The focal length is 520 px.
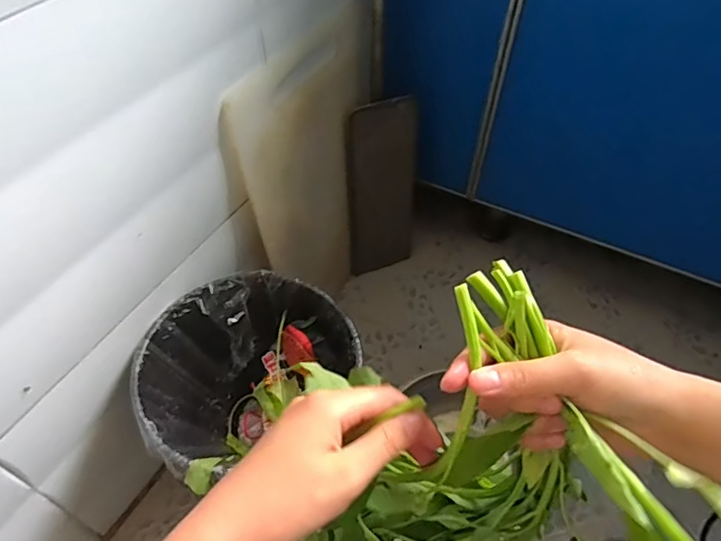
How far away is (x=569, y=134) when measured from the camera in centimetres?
118.6

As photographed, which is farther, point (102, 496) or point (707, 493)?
point (102, 496)

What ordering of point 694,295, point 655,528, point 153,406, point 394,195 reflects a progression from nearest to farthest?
point 655,528
point 153,406
point 394,195
point 694,295

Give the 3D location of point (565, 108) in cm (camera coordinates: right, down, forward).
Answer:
(46.1, -36.4, 117.8)

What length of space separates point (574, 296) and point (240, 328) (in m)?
0.618

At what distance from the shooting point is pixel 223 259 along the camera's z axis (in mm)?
672

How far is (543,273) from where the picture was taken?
971 millimetres

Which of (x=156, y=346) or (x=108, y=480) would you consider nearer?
(x=156, y=346)

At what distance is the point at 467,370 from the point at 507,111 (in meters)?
1.144

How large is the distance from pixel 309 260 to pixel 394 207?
0.203m

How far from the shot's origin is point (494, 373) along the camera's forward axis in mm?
273

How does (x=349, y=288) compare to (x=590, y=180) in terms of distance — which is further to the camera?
(x=590, y=180)

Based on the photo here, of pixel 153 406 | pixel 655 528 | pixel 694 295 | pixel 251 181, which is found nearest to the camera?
pixel 655 528

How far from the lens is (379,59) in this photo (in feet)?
2.430

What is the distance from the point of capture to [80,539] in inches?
25.31

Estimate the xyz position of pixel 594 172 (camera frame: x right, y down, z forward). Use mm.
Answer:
(509, -214, 1147)

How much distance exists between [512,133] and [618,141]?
0.259m

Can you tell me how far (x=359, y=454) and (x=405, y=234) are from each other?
74.0 centimetres

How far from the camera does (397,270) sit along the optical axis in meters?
1.007

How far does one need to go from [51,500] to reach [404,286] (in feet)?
2.107

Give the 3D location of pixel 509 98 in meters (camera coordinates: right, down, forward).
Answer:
(0.362, -0.417, 1.271)

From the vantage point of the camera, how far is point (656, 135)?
100.0 cm

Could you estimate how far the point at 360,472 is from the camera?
25.9cm
